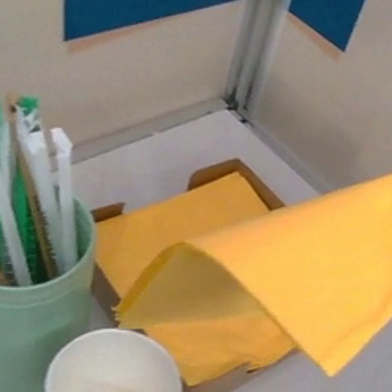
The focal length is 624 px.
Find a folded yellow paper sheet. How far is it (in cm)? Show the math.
Location: (331, 258)
Endpoints: (274, 210), (326, 371)
Size in the image = √((326 - 274)² + (371 - 210)²) = 169 px
Real size ≈ 7.3 cm
Depth = focal length · real size / size in the image = 624 · 7.3 / 169 = 27.0 cm
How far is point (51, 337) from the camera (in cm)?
46.7
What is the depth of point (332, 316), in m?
0.253
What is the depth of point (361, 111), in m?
0.754
